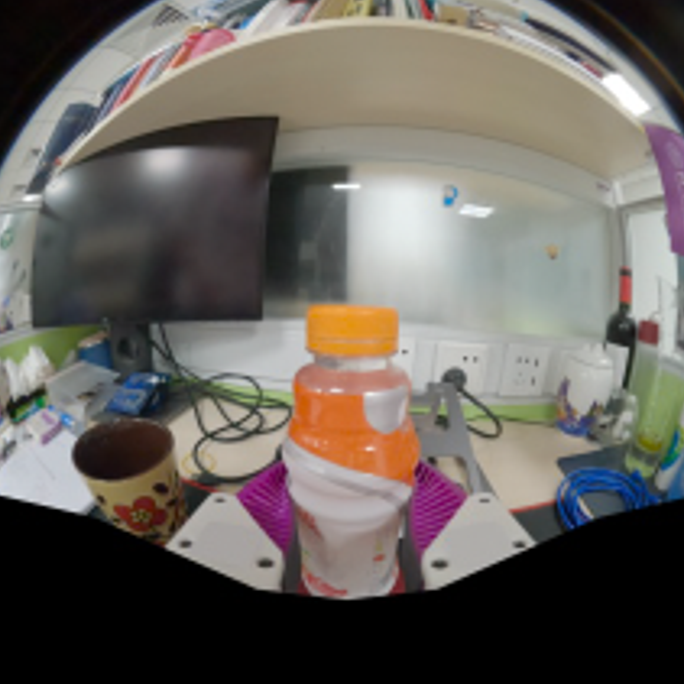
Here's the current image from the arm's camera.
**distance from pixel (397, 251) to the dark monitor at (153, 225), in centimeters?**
About 37.1 centimeters, straight-line.

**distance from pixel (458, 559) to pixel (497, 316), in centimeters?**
About 41.4 centimeters, straight-line.

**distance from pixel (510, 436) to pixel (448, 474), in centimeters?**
About 13.4 centimeters, straight-line.

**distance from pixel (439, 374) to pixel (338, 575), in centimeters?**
About 32.9 centimeters, straight-line.

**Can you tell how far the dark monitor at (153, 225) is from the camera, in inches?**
Close to 12.7 inches.

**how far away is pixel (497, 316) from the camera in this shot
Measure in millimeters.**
Roughly 397 millimeters.

